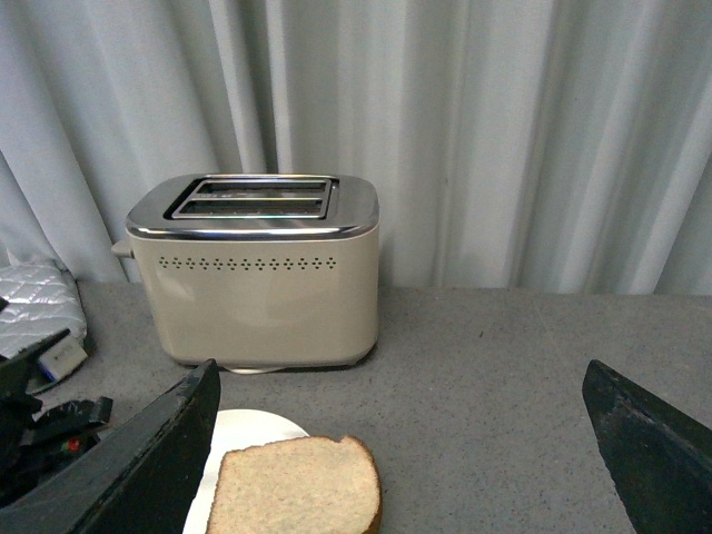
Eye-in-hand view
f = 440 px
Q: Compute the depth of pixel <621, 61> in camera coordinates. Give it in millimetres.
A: Around 491 mm
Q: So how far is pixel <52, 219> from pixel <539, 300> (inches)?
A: Around 27 in
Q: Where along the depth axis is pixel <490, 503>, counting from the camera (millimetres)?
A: Around 364 mm
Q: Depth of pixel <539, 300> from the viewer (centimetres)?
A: Around 62 cm
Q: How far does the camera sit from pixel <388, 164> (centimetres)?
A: Around 58 cm
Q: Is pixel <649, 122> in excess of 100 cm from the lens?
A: No
